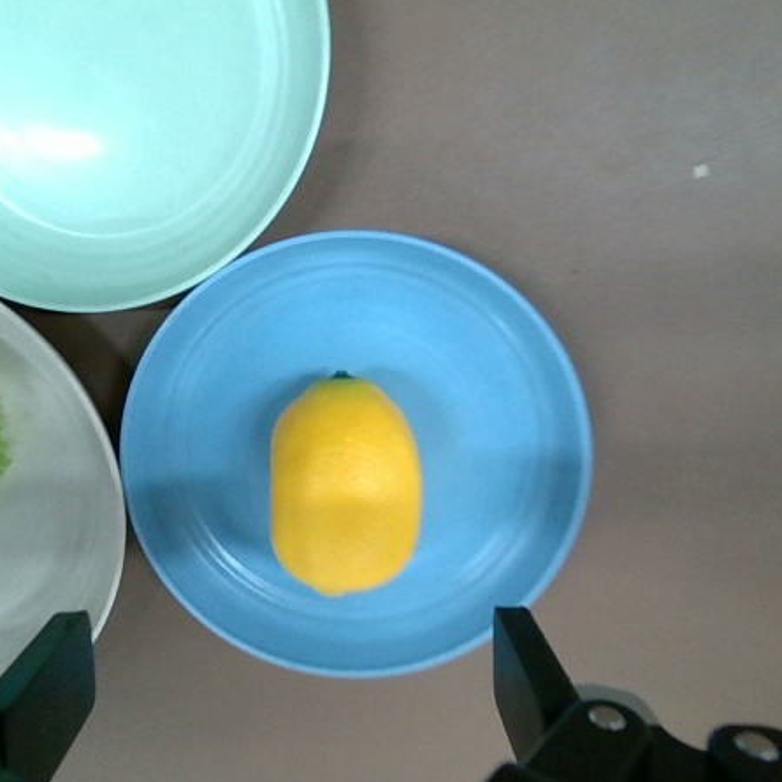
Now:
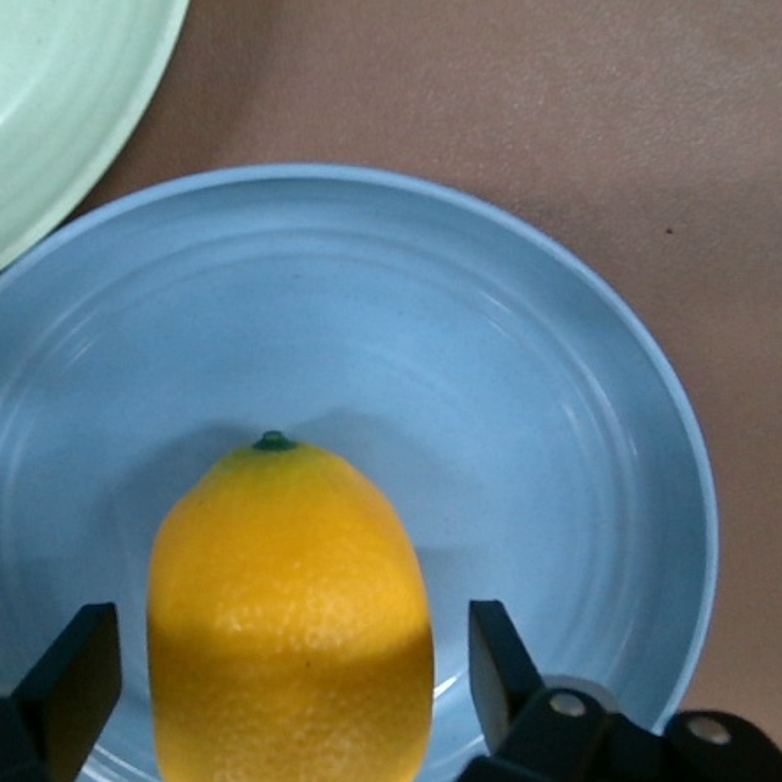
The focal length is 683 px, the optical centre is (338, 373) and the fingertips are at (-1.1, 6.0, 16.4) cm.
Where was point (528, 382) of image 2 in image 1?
[486, 357]
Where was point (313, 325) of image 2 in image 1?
[364, 317]
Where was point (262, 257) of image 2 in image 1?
[338, 277]
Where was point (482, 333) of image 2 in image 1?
[461, 326]
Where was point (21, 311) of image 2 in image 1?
[207, 303]
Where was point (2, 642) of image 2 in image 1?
[178, 494]
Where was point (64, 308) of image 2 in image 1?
[228, 301]
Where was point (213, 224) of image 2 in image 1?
[313, 258]
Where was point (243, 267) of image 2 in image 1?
[327, 283]
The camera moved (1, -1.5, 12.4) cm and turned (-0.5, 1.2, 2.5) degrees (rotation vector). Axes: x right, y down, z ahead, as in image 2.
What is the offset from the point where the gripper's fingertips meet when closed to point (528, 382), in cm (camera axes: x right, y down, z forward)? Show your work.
Same point in image 1: (486, 357)
Lens distortion: small
Corrected for the turn = (486, 357) rotated by (0.5, -1.2, -2.5) degrees = (470, 345)
Shift in x = 470 − 528 = -58 px
Pixels from centre = 470 − 338 = 132 px
Depth = (focal length × move right − pixels from centre × move ahead) / shift = (683 × 1 − 132 × 12.4) / (-58) = (683 − 1636.8) / (-58) = -953.8 / (-58) = 16.4 cm
Right of the camera = (x − centre x) × depth / focal length = (528 − 338) × 16.4 / 683 = 4.6 cm
Down from the camera = (y − centre y) × depth / focal length = (382 − 373) × 16.4 / 683 = 0.2 cm
Offset = (right, down, depth) − fingertips = (4.6, 0.2, 16.4) − (-1.1, 6.0, 16.4) = (5.7, -5.8, 0.0) cm
Would closing now pinch that exact spot? no
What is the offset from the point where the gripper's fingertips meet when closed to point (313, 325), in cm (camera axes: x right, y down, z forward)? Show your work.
Same point in image 1: (364, 317)
Lens distortion: small
Corrected for the turn = (364, 317) rotated by (0.5, -1.2, -2.5) degrees = (347, 310)
Shift in x = 347 − 313 = 34 px
Pixels from centre = 347 − 338 = 9 px
Depth = (focal length × move right − pixels from centre × move ahead) / shift = (683 × 1 − 9 × 12.4) / 34 = (683 − 111.6) / 34 = 571.4 / 34 = 16.8 cm
Right of the camera = (x − centre x) × depth / focal length = (313 − 338) × 16.8 / 683 = -0.6 cm
Down from the camera = (y − centre y) × depth / focal length = (325 − 373) × 16.8 / 683 = -1.2 cm
Offset = (right, down, depth) − fingertips = (-0.6, -1.2, 16.8) − (-1.1, 6.0, 16.4) = (0.5, -7.2, 0.4) cm
Would closing now pinch that exact spot? no
